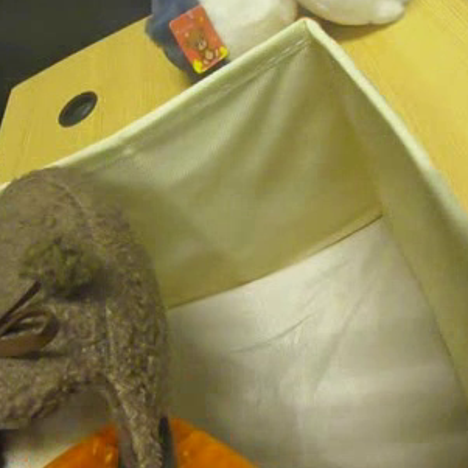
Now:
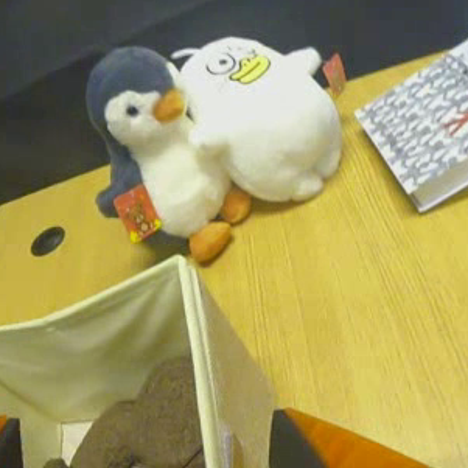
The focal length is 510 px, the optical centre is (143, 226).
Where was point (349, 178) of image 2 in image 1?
[429, 2]
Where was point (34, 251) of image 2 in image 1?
[63, 121]
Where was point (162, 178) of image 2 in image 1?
out of view
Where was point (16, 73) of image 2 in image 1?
out of view
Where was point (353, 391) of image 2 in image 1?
out of view
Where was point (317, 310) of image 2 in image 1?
[444, 139]
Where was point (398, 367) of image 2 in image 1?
out of view
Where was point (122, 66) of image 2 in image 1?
out of view
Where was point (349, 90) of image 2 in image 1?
out of view
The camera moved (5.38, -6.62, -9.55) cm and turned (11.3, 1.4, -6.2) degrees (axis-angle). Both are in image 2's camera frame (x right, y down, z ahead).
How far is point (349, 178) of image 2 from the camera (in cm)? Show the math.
Match in image 1: (429, 2)
Lens distortion: too large to triangulate
Depth: about 49.8 cm
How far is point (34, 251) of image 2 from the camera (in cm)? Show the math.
Match in image 1: (63, 121)
Lens distortion: too large to triangulate
Depth: about 68.8 cm
